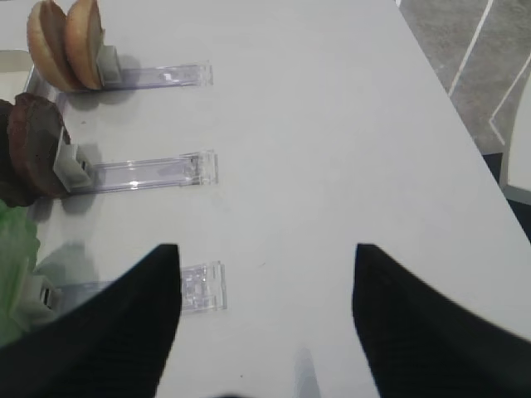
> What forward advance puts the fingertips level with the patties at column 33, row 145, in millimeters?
177mm
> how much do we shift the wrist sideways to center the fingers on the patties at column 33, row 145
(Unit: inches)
left 6.4in
